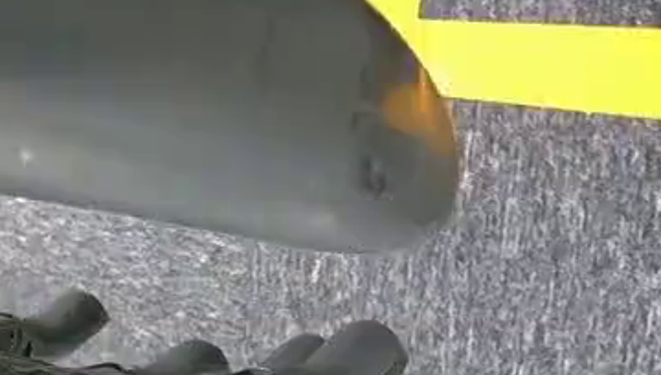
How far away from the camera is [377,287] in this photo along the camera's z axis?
68.7 centimetres

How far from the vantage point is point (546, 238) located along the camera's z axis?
23.86 inches

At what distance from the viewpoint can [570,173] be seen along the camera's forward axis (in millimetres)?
593

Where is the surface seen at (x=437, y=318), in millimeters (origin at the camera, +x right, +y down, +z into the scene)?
(80, 103, 658)

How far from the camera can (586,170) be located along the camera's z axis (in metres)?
0.586

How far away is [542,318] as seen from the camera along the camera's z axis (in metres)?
0.612

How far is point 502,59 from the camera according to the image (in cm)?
61.3

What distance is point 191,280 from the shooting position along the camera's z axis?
804mm

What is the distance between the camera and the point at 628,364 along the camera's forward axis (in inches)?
22.93

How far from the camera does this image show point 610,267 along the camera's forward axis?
0.584m

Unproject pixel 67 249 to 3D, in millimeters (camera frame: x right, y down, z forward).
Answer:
(-313, 74, 910)

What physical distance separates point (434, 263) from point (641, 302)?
14.9 centimetres

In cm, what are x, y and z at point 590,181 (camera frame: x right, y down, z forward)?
(17.4, -0.5, 58.6)
